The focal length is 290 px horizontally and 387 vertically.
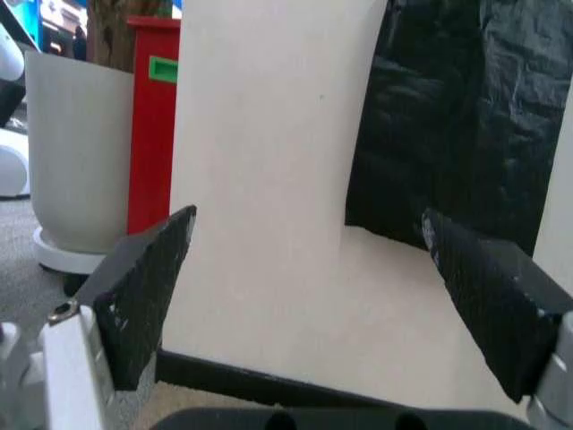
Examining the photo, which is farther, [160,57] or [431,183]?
[160,57]

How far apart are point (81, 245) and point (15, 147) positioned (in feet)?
3.16

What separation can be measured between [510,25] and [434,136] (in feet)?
0.52

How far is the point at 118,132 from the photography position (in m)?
0.71

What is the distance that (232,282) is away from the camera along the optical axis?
1.835 feet

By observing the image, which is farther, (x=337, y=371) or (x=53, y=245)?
(x=53, y=245)

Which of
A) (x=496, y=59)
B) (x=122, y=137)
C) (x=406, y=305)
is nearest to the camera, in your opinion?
(x=496, y=59)

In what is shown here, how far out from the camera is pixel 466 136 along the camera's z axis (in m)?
0.46

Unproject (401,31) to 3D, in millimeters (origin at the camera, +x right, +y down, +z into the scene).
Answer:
(187, -221, 456)

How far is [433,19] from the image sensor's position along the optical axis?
0.45 metres

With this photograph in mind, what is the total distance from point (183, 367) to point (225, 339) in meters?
0.10

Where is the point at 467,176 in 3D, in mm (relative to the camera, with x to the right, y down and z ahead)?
(300, -50, 468)

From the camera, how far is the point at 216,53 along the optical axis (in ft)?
1.67

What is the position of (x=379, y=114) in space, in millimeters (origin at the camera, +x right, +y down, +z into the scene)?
(157, -127, 477)

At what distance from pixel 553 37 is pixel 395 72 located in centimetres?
22.8

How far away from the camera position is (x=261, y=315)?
0.56 meters

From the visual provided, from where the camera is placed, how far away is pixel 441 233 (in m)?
0.11

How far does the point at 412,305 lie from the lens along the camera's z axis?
1.771 feet

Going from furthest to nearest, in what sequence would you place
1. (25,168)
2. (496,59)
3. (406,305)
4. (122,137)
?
(25,168) > (122,137) > (406,305) > (496,59)

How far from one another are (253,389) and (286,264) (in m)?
0.21

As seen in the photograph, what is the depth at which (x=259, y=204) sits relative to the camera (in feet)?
1.76

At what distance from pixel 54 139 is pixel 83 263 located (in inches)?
9.76

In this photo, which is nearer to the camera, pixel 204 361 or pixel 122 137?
pixel 204 361
